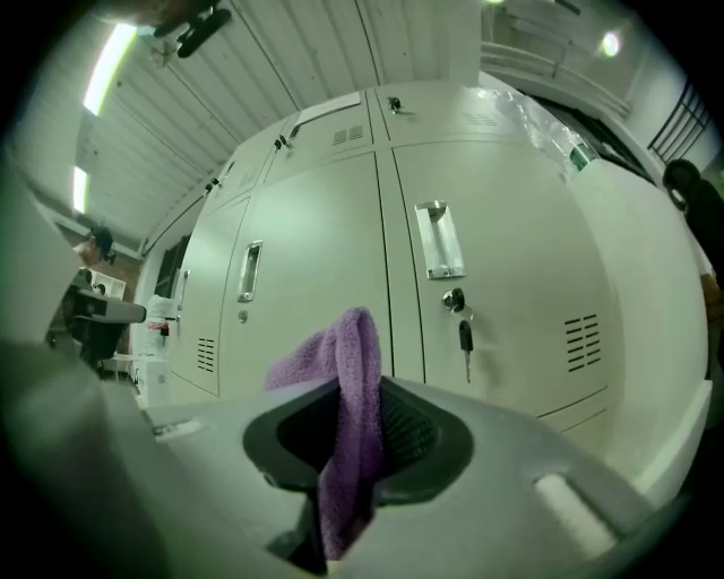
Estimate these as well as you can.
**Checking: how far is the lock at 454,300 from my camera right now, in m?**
Somewhere near 0.148 metres.

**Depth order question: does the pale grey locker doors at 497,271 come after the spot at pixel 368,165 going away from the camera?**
no

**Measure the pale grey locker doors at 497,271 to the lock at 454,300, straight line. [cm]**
My estimate is 7.4 centimetres.

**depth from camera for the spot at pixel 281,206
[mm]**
That's 283 millimetres.

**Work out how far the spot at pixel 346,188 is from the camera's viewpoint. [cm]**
I'd estimate 25.0 centimetres.

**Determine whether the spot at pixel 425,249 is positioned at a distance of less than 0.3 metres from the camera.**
yes

